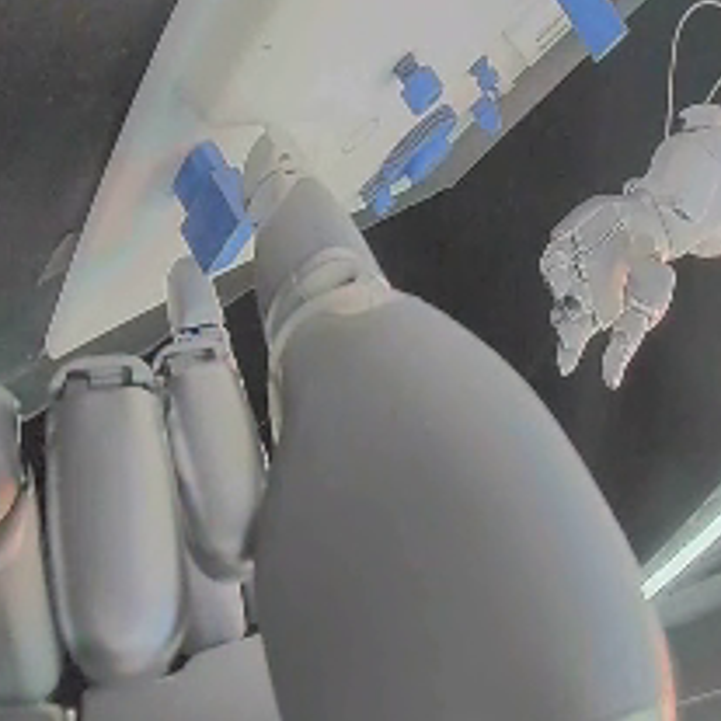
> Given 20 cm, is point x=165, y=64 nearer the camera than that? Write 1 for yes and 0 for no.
1
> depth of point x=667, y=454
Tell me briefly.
120.5 cm, roughly.
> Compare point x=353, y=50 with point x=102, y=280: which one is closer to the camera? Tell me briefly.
Point x=353, y=50, I think.
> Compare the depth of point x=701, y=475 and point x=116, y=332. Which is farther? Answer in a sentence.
Point x=701, y=475 is more distant.
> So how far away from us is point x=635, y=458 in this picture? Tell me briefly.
Around 122.1 cm.
